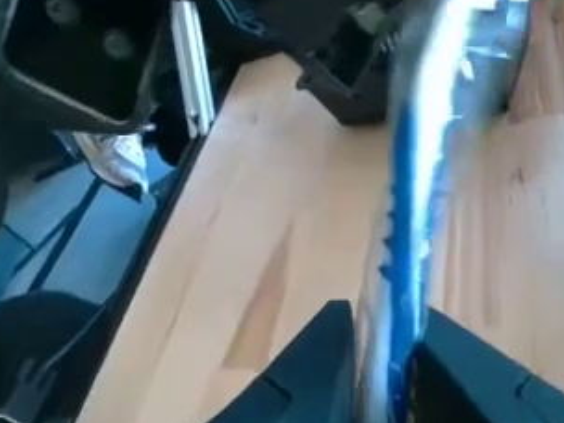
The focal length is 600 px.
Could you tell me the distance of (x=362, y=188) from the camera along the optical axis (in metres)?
0.410

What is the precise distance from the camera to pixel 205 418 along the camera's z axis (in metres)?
0.340

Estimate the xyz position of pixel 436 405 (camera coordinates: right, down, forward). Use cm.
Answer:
(2.1, 2.6, 7.9)

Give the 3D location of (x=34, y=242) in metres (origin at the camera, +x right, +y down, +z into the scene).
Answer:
(-0.951, 0.119, 2.408)

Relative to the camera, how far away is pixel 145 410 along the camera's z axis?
1.198 ft

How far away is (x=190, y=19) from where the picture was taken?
570 millimetres

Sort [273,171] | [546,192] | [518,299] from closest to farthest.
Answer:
[518,299]
[546,192]
[273,171]

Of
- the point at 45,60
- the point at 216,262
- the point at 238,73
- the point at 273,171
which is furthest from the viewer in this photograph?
the point at 238,73

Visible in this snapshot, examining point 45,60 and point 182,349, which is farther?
point 182,349

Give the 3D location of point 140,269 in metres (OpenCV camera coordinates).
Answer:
(-0.106, 0.044, 0.465)

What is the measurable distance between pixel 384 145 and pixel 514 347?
0.191 m

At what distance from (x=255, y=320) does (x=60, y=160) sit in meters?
2.623

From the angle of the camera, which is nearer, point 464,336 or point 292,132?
point 464,336

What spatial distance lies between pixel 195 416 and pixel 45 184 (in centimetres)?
259.8

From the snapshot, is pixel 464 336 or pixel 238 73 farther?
pixel 238 73

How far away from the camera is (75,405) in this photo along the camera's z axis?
39.2 cm

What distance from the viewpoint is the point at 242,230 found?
1.446ft

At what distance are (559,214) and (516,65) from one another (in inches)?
4.99

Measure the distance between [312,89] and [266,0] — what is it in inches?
10.99

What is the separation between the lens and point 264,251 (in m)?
0.414

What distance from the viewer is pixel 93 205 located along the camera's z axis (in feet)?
7.714

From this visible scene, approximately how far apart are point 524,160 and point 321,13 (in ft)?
0.783

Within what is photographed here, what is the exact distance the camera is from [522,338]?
11.03 inches
